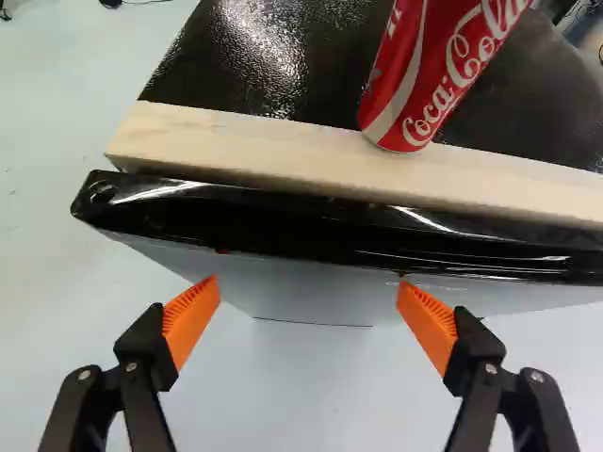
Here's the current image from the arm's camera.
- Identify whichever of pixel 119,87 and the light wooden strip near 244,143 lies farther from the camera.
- pixel 119,87
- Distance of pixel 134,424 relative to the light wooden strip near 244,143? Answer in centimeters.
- 15.0 cm
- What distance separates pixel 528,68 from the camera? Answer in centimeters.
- 23.4 cm
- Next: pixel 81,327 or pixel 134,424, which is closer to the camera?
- pixel 134,424
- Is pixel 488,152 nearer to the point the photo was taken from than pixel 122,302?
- yes
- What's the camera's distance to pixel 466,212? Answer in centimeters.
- 15.2 cm
